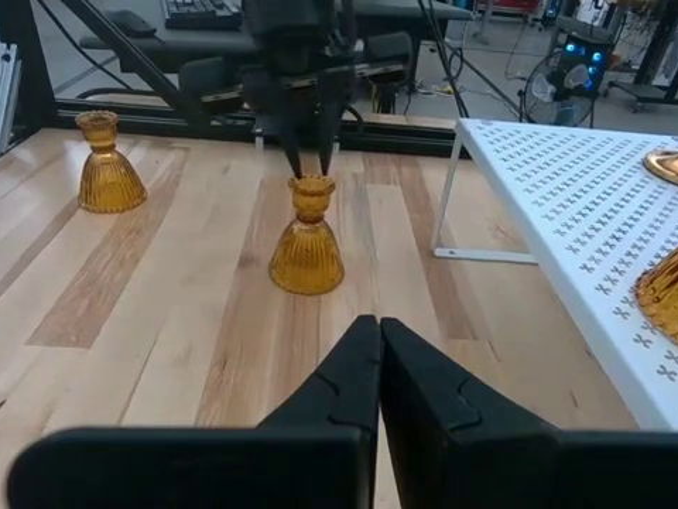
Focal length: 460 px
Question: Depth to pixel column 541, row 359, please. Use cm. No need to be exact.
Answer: 36cm

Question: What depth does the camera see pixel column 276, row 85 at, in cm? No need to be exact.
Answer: 35cm

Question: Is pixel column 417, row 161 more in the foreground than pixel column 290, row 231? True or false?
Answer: false

